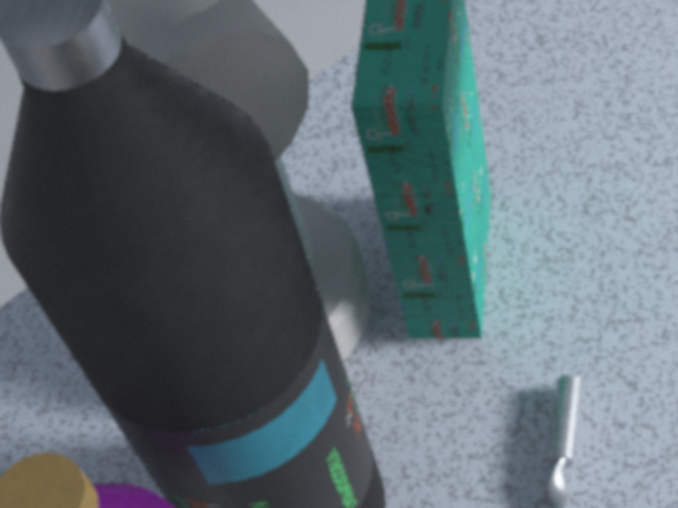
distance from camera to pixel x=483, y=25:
78.6 cm
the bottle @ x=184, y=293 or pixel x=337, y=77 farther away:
pixel x=337, y=77
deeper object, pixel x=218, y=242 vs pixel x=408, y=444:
pixel x=408, y=444
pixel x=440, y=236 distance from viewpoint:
59.9 cm
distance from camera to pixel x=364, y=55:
55.2 cm
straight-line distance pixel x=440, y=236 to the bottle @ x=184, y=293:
20.3 cm
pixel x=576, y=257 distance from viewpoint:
68.2 cm
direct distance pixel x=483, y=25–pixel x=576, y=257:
17.0 cm
